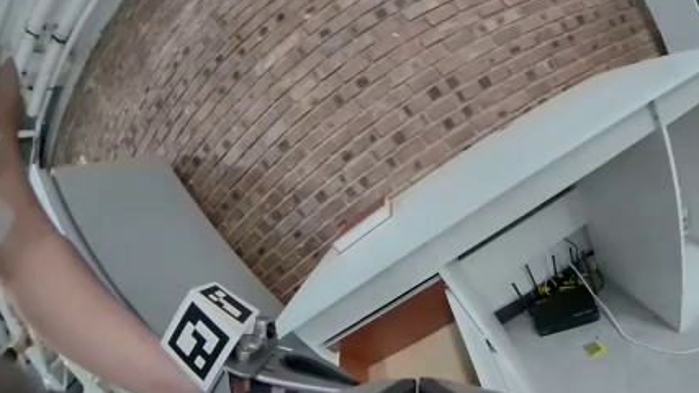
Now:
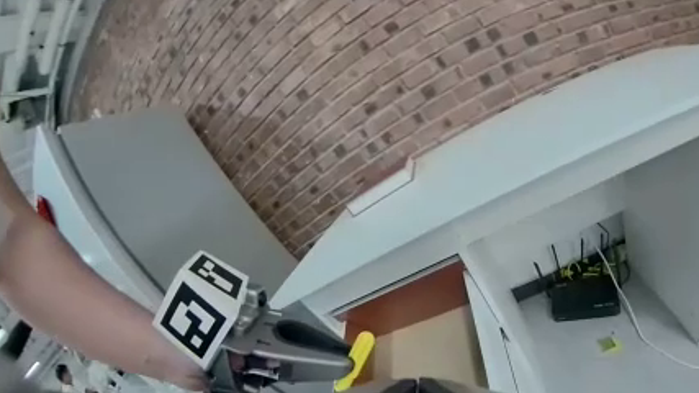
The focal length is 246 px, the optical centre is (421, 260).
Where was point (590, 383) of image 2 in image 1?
[582, 388]
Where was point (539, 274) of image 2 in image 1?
[518, 294]
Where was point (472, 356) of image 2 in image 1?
[463, 369]
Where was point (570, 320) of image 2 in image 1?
[554, 332]
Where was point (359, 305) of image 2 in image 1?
[350, 333]
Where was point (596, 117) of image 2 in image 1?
[540, 143]
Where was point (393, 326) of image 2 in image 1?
[385, 353]
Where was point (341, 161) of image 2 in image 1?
[322, 206]
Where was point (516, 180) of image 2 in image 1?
[477, 202]
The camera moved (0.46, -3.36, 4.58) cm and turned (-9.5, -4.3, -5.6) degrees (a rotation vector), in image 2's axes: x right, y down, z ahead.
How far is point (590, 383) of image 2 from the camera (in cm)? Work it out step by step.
In image 1: (582, 388)
Lens distortion: too large to triangulate
Estimated depth ≈ 63.6 cm
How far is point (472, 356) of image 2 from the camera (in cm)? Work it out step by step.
In image 1: (463, 369)
Lens distortion: small
With the camera's turn undone = (463, 369) rotated by (9.5, 4.3, 5.6) degrees = (471, 329)
Disparity in y = 329 − 356 = -27 px
Pixels from centre = 329 − 260 = 69 px
Depth = (focal length × move down − pixels from centre × move ahead) / disparity = (246 × (-3.36) − 69 × 4.58) / (-27) = (-826.56 − 316.02) / (-27) = -1142.58 / (-27) = 42.3 cm
